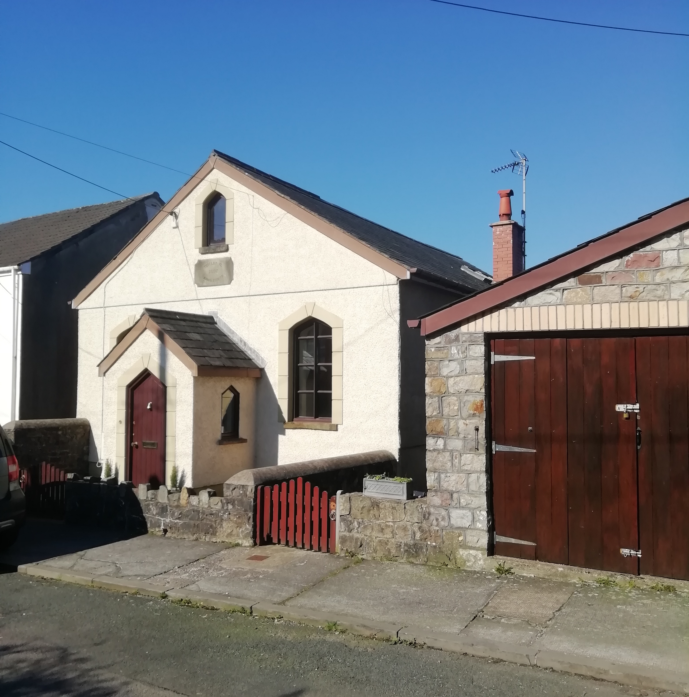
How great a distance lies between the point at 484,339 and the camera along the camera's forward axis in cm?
772

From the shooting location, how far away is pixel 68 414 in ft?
54.6

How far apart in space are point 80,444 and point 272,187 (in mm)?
6788

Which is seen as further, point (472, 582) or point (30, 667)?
point (472, 582)

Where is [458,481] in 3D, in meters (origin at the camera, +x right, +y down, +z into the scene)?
(1.29, 1.52, 7.73)

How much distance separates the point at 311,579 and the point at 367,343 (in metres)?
5.10

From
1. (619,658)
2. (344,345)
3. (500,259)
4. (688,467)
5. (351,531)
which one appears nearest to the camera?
(619,658)

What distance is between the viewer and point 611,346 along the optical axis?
713 centimetres

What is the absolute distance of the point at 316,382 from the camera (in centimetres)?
1247

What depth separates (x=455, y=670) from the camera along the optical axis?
5.15 metres

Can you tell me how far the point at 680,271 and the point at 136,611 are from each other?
6329 mm

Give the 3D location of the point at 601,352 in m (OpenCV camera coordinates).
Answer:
(2.73, 0.04, 7.19)

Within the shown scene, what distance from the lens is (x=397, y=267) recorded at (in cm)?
1135

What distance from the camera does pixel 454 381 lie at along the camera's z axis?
7.89 metres

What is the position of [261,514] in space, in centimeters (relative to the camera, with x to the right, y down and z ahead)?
(-110, 218, 893)

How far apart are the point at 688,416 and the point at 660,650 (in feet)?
8.01

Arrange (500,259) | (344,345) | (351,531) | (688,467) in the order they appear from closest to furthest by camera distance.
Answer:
(688,467) < (351,531) < (344,345) < (500,259)

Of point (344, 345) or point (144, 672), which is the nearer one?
point (144, 672)

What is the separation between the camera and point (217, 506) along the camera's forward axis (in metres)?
9.14

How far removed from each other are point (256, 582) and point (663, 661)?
402cm

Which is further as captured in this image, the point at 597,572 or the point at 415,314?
the point at 415,314

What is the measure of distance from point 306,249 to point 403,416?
141 inches

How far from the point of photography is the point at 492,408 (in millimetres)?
7773
